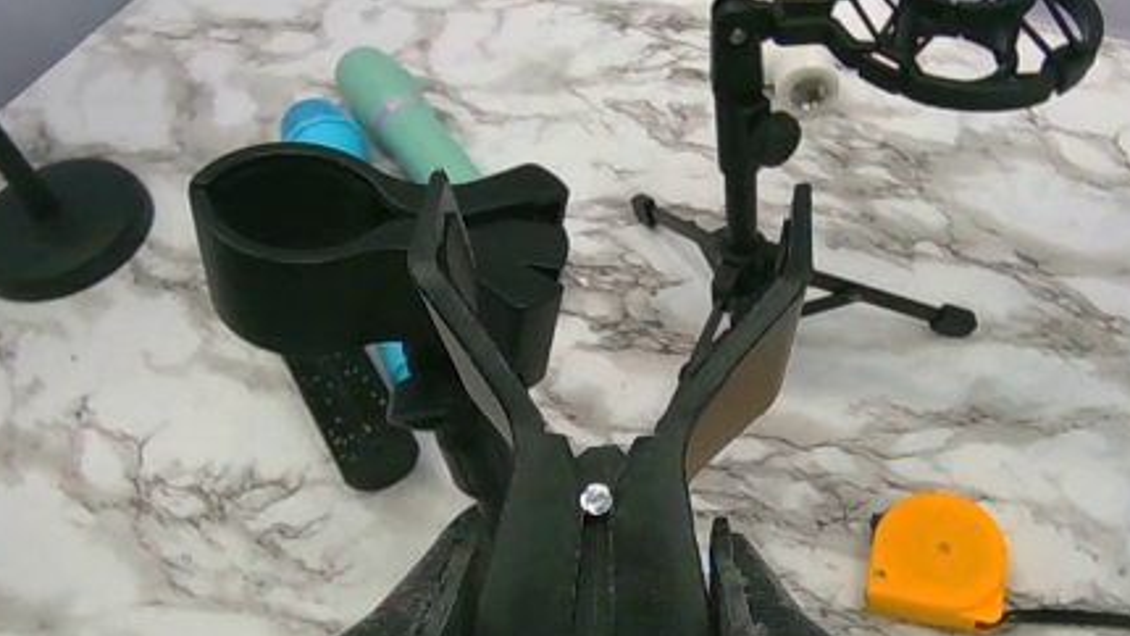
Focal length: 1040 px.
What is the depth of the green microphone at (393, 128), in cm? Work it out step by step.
True size ≈ 3.9 cm
Opposite edges: (376, 143), (427, 102)
Apparent size = sqrt((427 - 376)^2 + (143 - 102)^2) = 65 px
Distance = focal length * true size / apparent size = 1040 * 3.9 / 65 = 62.4 cm
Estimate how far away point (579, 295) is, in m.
0.563
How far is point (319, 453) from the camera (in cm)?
52.0
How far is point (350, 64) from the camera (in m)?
0.631
